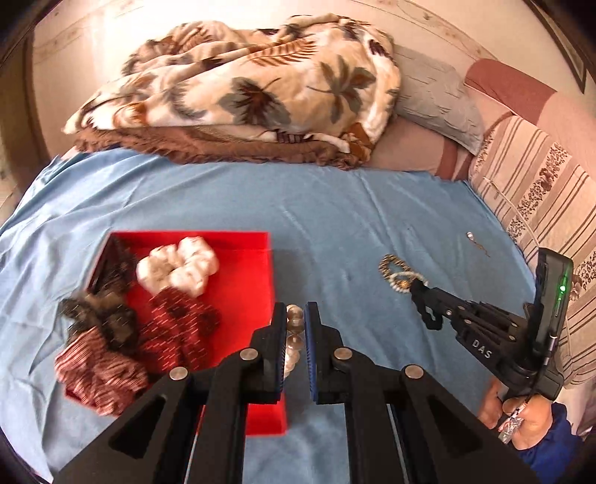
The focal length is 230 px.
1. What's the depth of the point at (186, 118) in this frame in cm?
That's 36.9 cm.
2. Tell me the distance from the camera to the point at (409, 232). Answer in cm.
The point at (409, 232) sits about 39.2 cm away.
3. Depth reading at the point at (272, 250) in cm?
Roughly 32.2 cm from the viewpoint.
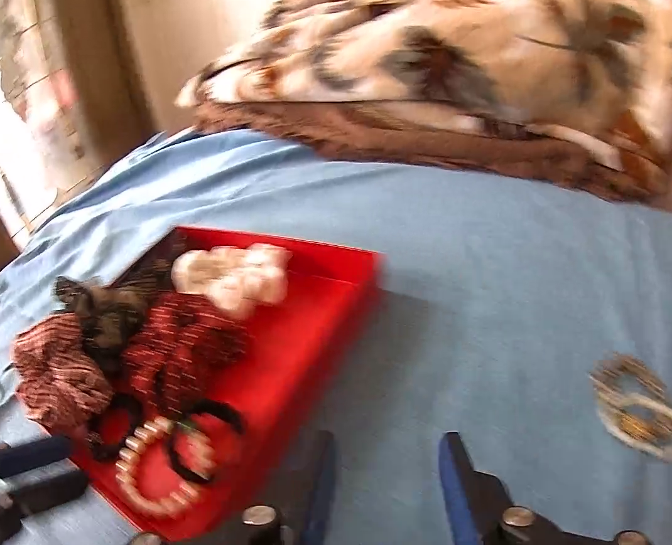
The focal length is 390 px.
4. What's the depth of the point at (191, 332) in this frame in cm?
That's 24.8 cm.
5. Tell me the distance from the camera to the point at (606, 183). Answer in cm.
The point at (606, 183) sits about 37.7 cm away.
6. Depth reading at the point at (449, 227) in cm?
Roughly 35.4 cm from the viewpoint.
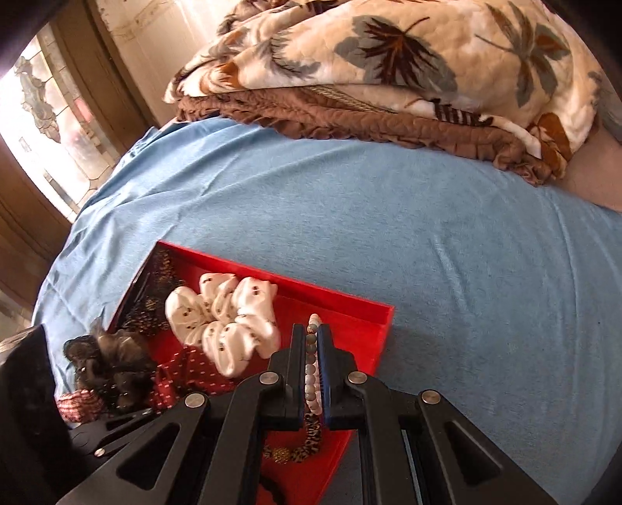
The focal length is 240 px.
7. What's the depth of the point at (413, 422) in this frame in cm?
That's 6.1 cm.
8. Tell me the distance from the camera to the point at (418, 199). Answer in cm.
The point at (418, 199) sits about 22.4 cm away.
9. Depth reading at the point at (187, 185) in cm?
Roughly 32.1 cm from the viewpoint.
